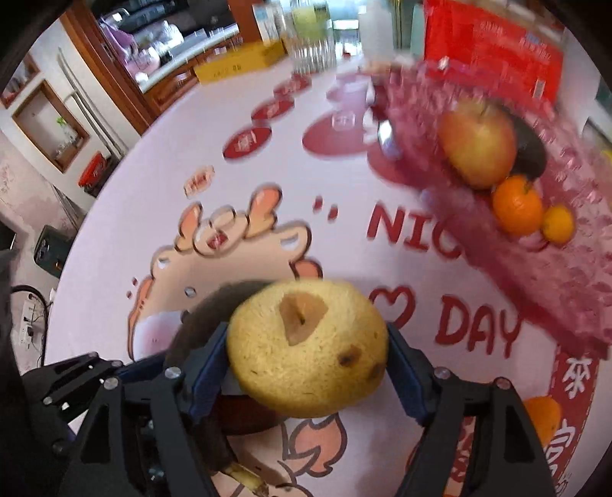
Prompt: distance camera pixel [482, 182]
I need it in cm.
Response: 12.3 cm

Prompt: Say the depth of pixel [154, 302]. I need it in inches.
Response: 6.6 in

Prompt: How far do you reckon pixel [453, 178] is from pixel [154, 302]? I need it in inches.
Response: 10.2 in

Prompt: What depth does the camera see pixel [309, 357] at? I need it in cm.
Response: 7.8 cm

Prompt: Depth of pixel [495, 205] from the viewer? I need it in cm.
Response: 12.3 cm

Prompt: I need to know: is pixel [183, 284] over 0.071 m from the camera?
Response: Yes

